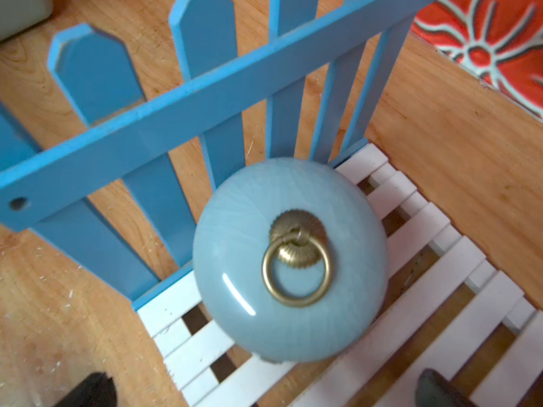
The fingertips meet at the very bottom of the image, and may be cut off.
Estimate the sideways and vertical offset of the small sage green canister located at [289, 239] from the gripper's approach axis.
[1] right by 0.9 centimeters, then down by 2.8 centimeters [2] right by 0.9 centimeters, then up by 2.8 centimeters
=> 2
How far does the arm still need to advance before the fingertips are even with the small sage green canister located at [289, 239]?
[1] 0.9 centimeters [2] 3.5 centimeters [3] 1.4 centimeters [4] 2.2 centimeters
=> 2
